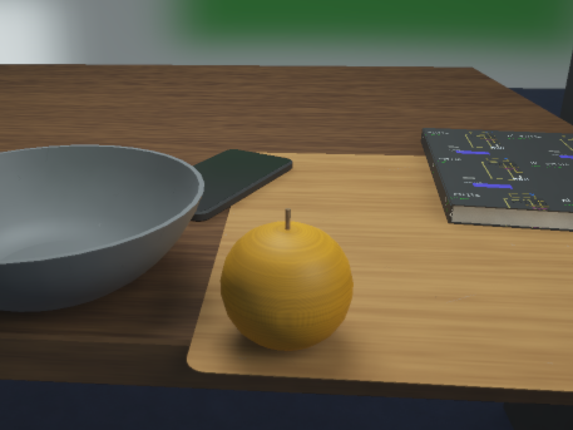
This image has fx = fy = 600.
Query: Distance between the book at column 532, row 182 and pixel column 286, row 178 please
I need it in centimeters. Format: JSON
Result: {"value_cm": 19.5}
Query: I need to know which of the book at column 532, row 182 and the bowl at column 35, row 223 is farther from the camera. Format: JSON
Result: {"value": "book"}
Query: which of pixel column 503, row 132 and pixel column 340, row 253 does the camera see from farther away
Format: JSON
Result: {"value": "pixel column 503, row 132"}
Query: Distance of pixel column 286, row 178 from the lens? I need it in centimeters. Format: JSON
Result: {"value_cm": 51.8}
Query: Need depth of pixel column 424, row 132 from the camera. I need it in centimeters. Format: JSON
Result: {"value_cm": 61.3}
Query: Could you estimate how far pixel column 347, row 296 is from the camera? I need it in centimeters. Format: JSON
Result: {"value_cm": 27.5}
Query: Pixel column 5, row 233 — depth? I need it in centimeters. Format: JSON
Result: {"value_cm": 37.9}
